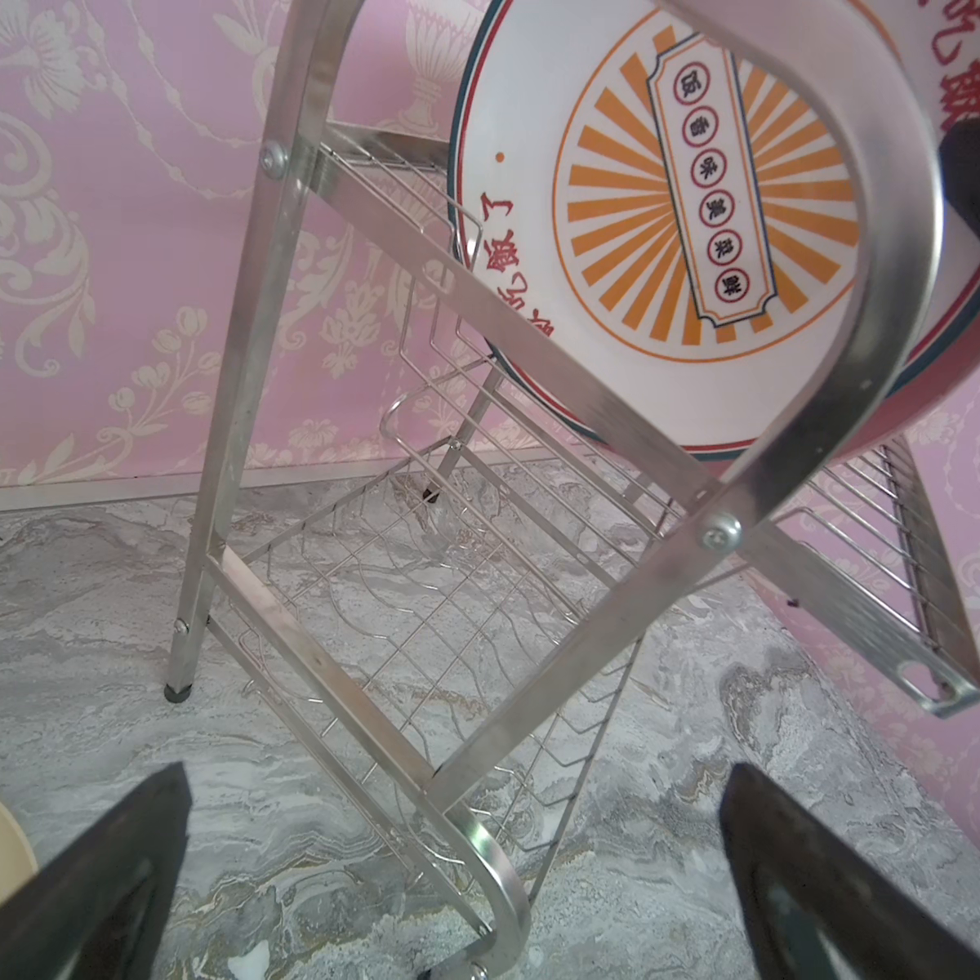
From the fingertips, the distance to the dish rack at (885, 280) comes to 4.6 inches.
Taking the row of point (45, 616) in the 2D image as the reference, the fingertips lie below it.
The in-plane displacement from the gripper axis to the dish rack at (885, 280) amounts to 3.2 inches right and 2.9 inches up.
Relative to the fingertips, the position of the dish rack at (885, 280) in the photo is higher.
